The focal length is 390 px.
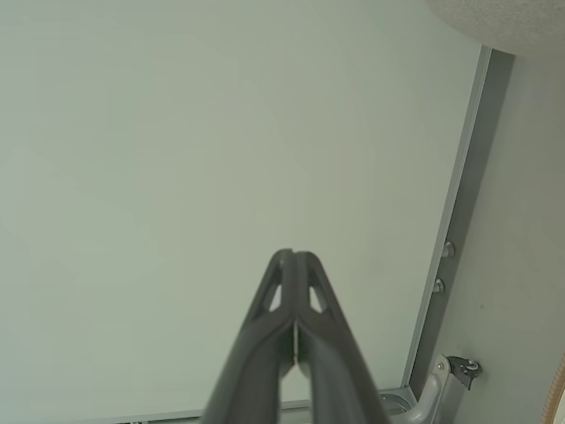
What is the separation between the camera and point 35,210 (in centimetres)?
66.5

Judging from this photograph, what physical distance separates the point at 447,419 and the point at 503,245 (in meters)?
0.481

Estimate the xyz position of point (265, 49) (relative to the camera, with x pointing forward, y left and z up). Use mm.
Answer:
(605, 26, 249)

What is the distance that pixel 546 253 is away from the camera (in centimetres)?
60.5

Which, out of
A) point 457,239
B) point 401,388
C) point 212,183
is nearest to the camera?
point 212,183

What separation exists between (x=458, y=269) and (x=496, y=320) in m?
0.150

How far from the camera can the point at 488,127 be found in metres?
0.732

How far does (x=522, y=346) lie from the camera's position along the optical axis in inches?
25.89

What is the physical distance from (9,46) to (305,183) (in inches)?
19.75

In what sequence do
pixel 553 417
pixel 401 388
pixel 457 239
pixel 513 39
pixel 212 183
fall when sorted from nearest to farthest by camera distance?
pixel 513 39 < pixel 553 417 < pixel 212 183 < pixel 457 239 < pixel 401 388

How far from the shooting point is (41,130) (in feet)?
2.017

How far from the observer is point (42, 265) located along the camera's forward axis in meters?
0.712

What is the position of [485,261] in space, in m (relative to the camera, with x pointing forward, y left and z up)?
(0.758, -0.402, -0.098)

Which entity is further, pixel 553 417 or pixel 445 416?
pixel 445 416

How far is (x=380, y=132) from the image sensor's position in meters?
0.681

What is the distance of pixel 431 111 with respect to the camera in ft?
2.212

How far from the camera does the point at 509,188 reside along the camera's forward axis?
68.9cm

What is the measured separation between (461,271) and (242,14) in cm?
67.0

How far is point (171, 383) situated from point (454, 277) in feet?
2.280

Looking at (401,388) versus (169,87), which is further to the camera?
(401,388)

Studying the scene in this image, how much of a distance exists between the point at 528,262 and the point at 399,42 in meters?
0.422

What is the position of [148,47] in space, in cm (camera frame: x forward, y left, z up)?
(58.7, 20.1, 24.6)
